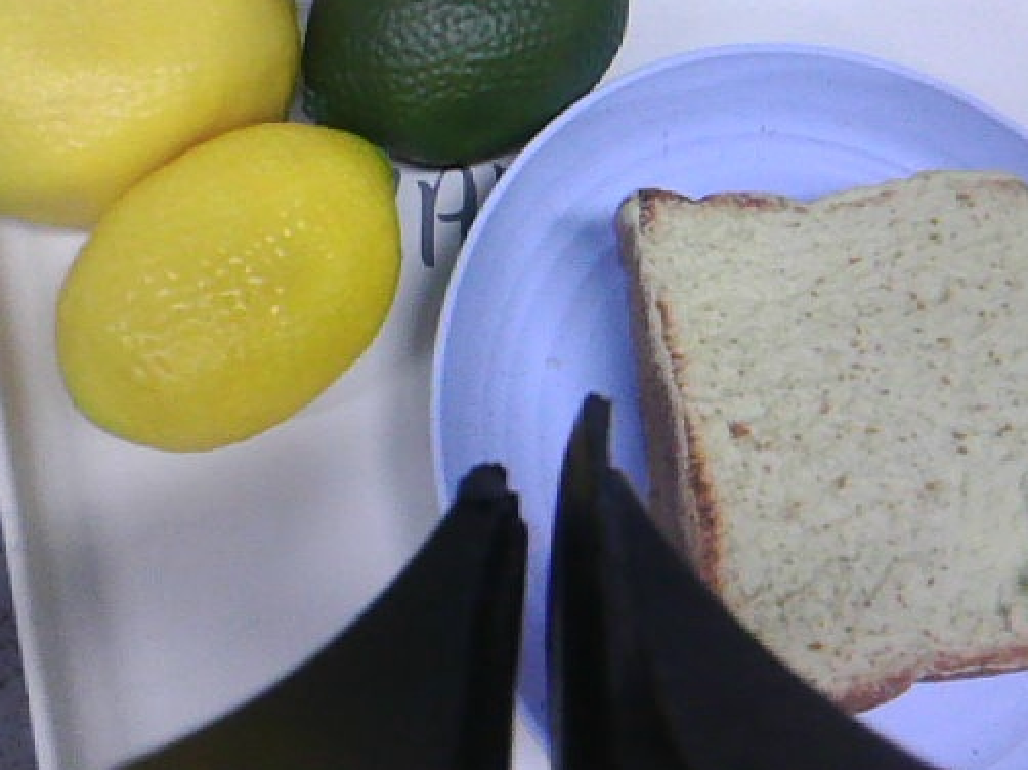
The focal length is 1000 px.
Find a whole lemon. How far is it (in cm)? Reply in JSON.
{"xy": [121, 35], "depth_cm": 20.1}
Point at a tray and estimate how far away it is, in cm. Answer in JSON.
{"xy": [177, 580], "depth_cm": 21.9}
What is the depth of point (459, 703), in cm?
6.9
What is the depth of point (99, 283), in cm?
19.0
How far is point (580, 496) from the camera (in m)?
0.112
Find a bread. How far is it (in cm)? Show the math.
Location: (928, 390)
Edge pixels: (909, 180), (941, 676)
Size in pixels = √((941 - 909)² + (676 - 180)²) = 497 px
Actual size ≈ 11.0 cm
Distance = focal length · actual size / size in pixels = 1000 · 11.0 / 497 = 22.1 cm
